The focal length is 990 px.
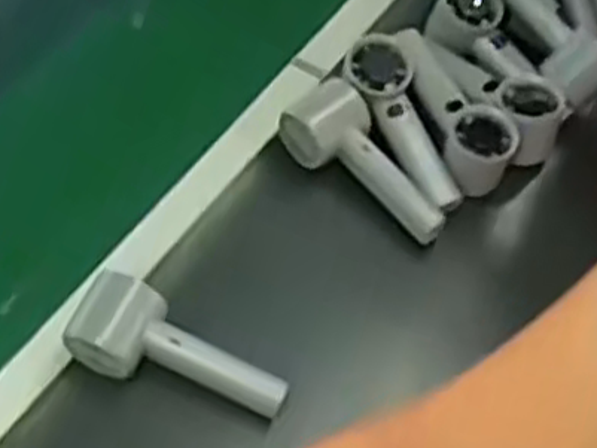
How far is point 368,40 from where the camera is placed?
0.835m

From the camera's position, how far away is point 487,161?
80.5 cm

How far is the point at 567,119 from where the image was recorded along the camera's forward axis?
92.6 cm

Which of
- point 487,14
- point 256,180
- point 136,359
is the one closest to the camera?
point 136,359

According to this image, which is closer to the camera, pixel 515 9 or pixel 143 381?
pixel 143 381

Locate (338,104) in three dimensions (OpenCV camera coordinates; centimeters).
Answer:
(3.3, -9.6, 81.5)

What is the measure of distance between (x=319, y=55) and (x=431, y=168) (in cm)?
57.3

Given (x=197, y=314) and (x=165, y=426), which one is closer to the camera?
(x=165, y=426)

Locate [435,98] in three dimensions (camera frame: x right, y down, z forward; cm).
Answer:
(11.5, -10.4, 83.4)

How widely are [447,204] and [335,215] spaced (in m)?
0.093

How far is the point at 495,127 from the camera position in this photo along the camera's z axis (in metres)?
0.840

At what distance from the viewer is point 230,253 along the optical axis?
81.2cm

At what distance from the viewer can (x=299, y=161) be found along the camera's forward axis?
2.701ft

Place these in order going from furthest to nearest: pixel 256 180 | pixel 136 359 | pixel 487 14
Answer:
pixel 487 14, pixel 256 180, pixel 136 359

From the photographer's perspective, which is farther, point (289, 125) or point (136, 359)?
point (289, 125)

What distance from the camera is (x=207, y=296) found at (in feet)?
2.743

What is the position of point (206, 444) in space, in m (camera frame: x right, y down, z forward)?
(-0.067, 0.160, 0.714)

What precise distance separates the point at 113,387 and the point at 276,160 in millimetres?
232

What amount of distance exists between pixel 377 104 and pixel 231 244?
0.545 ft

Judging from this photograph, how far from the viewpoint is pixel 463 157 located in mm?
805

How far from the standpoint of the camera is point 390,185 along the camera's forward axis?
0.803 metres

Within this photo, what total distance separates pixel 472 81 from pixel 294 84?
15.3 cm

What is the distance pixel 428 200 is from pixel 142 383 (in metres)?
0.269
